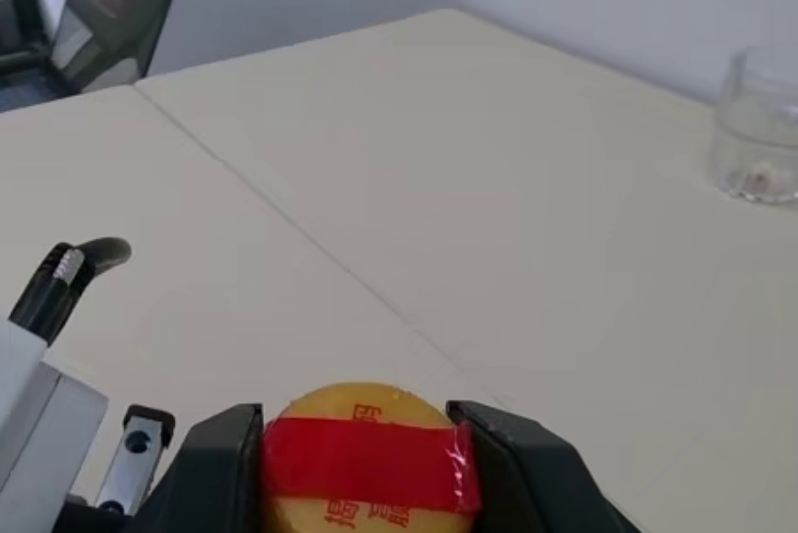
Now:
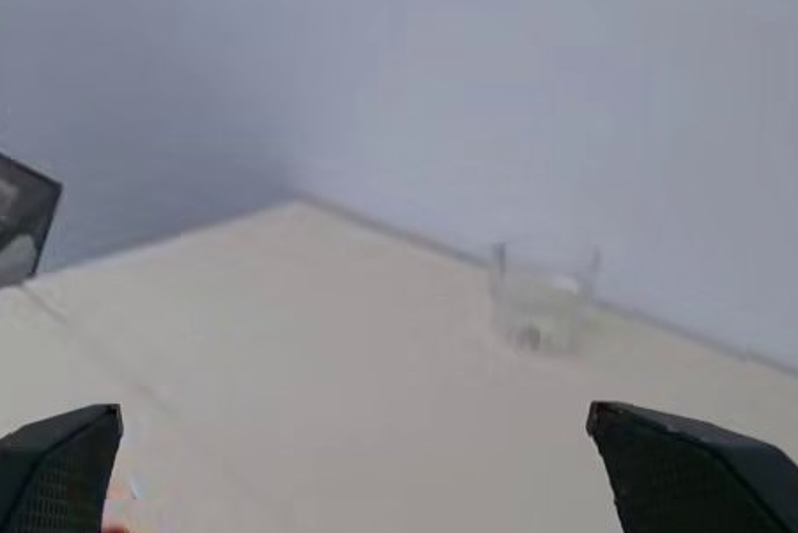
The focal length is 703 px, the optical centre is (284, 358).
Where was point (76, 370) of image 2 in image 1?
[195, 179]
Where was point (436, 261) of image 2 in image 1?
[622, 87]
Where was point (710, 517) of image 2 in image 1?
on the gripper
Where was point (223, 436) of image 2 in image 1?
[367, 265]
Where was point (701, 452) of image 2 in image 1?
on the gripper
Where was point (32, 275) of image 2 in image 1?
[142, 81]
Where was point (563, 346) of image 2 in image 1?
[794, 196]
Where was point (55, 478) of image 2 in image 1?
on the gripper
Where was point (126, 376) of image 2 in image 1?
[252, 189]
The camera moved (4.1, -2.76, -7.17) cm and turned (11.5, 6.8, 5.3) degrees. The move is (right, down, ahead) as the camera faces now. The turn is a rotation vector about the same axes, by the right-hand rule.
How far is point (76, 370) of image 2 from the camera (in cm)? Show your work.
In image 1: (195, 179)
Lens distortion: small
Corrected for the turn = (195, 179) rotated by (-11.5, -6.8, -5.3) degrees = (103, 334)
Shift in y = 334 - 370 = -36 px
Pixels from centre = 334 - 358 = -24 px
Depth = (focal length × move down - pixels from centre × move ahead) / shift = (703 × (-2.76) - (-24) × (-7.17)) / (-36) = (-1940.28 - 172.08) / (-36) = -2112.36 / (-36) = 58.7 cm
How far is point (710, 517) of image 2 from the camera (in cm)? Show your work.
In image 1: it moves with the camera, so can't triangulate
Depth ≈ 7.5 cm
